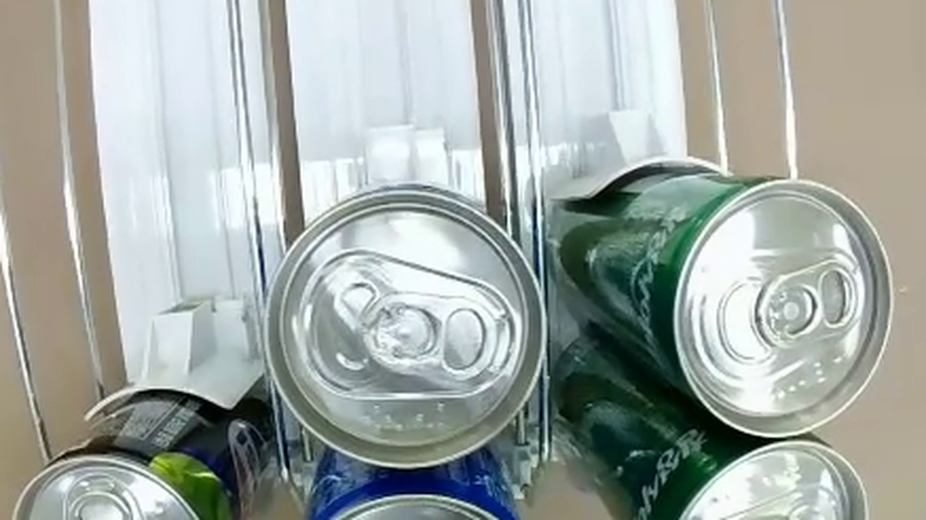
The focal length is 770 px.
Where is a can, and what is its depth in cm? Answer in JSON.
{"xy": [402, 311], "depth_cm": 13.6}
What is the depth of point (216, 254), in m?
0.267
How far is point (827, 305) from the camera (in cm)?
13.6
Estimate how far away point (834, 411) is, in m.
0.141
